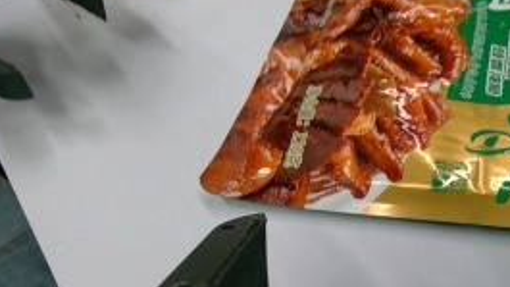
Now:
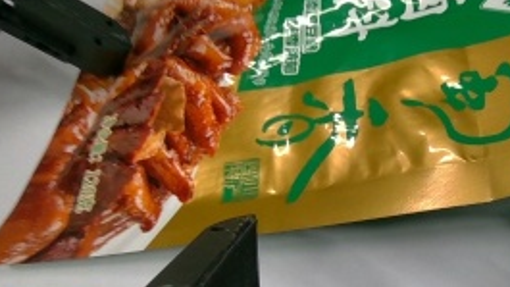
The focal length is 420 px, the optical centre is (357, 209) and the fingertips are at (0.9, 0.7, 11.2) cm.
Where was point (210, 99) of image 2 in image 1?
[421, 99]
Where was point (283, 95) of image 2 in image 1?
[489, 112]
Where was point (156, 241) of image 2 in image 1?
[370, 209]
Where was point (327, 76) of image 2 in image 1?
out of view
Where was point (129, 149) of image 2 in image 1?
[339, 122]
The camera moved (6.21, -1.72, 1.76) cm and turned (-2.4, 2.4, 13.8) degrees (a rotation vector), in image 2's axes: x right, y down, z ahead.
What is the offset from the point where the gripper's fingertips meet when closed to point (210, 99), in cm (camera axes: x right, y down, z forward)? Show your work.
In image 1: (421, 99)
Lens distortion: small
With the camera's turn undone = (421, 99) rotated by (2.4, -2.4, -13.8) degrees = (374, 70)
Disparity in x = 374 - 210 = 164 px
Pixels from centre = 374 - 357 = 17 px
Depth = (focal length * move right - pixels from centre * move ahead) / disparity = (420 * 6.21 - 17 * 1.76) / 164 = (2608.2 - 29.92) / 164 = 2578.28 / 164 = 15.7 cm
Right of the camera = (x - centre x) * depth / focal length = (210 - 357) * 15.7 / 420 = -5.5 cm
Down from the camera = (y - centre y) * depth / focal length = (99 - 209) * 15.7 / 420 = -4.1 cm
From the fingertips = (right, down, depth) - fingertips = (-5.5, -4.1, 15.7) - (0.9, 0.7, 11.2) = (-6.4, -4.8, 4.5) cm
Between the fingers? no
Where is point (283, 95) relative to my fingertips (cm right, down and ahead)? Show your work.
In image 1: (489, 112)
Lens distortion: small
With the camera's turn undone = (489, 112) rotated by (2.4, -2.4, -13.8) degrees = (443, 68)
Disparity in x = 443 - 283 = 160 px
Pixels from centre = 443 - 357 = 86 px
Depth = (focal length * move right - pixels from centre * move ahead) / disparity = (420 * 6.21 - 86 * 1.76) / 160 = (2608.2 - 151.36) / 160 = 2456.84 / 160 = 15.4 cm
Right of the camera = (x - centre x) * depth / focal length = (283 - 357) * 15.4 / 420 = -2.7 cm
Down from the camera = (y - centre y) * depth / focal length = (95 - 209) * 15.4 / 420 = -4.2 cm
From the fingertips = (right, down, depth) - fingertips = (-2.7, -4.2, 15.4) - (0.9, 0.7, 11.2) = (-3.6, -4.9, 4.2) cm
Between the fingers? no
